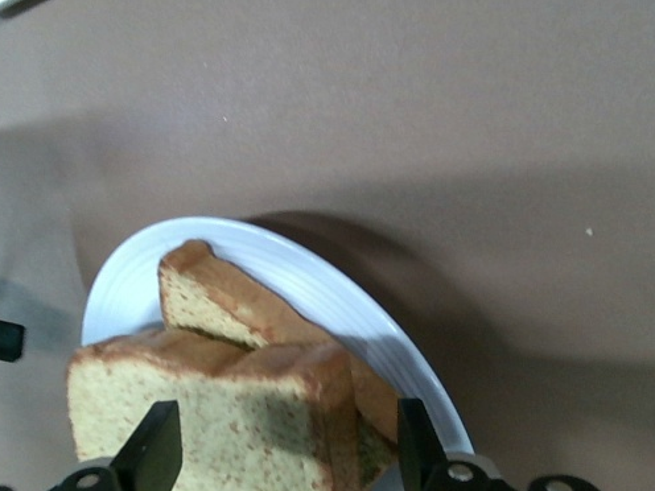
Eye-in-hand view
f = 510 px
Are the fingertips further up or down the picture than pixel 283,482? up
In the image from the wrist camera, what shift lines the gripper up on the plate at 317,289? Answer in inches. right by 0.4, then up by 1.5
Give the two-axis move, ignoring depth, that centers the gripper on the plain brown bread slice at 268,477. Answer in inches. left by 0.2, then down by 0.7
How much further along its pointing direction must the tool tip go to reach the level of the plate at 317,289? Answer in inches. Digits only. 0.7
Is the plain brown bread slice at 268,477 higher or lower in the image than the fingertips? lower
